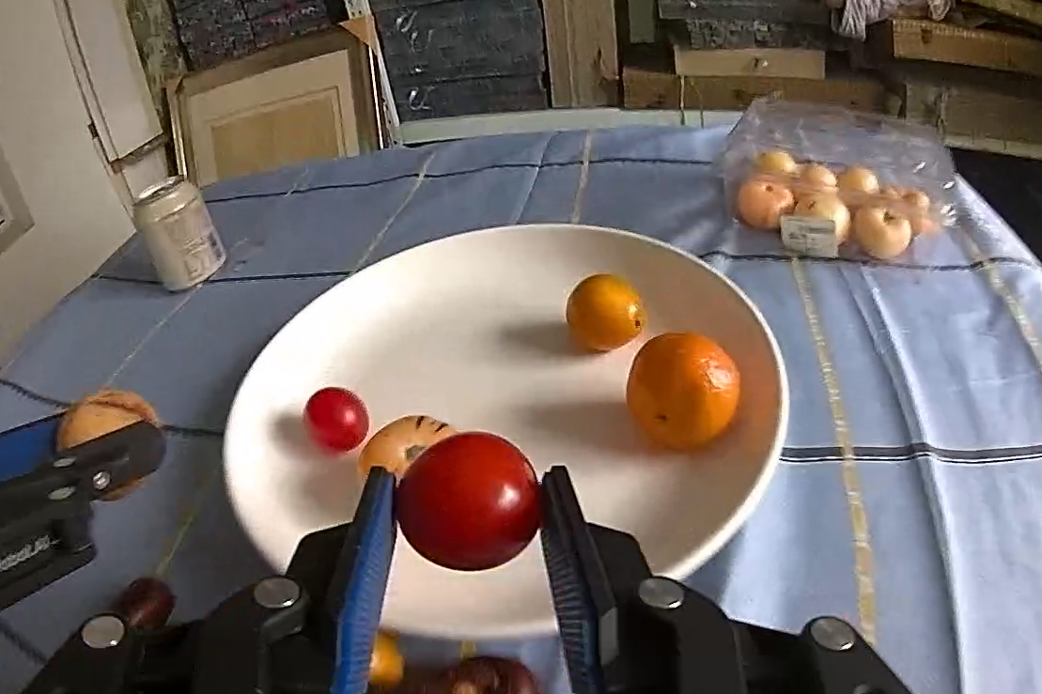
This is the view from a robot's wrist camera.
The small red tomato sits 26 centimeters from the camera.
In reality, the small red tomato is 3 centimeters wide.
